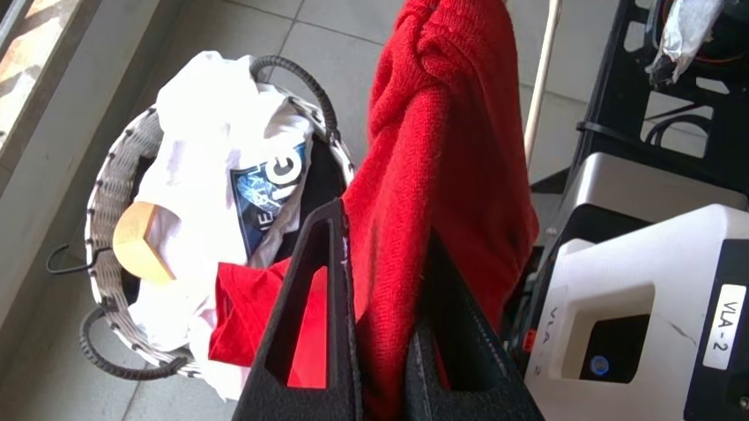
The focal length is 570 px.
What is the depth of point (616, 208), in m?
0.512
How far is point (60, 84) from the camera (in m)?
0.930
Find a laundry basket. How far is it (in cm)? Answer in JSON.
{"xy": [133, 150], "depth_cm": 78.9}
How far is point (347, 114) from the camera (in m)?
1.115
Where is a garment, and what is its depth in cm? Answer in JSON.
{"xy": [223, 179], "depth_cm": 72.2}
